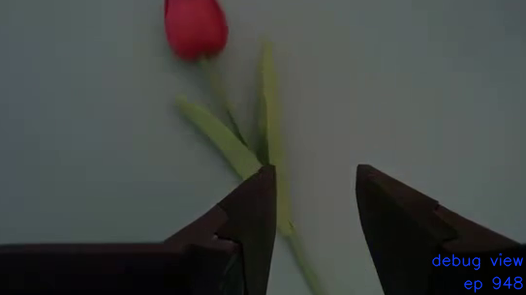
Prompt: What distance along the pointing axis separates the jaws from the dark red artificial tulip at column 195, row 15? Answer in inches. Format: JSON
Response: {"answer_in": 3}

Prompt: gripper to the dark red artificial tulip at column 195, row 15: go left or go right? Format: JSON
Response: {"answer": "left"}

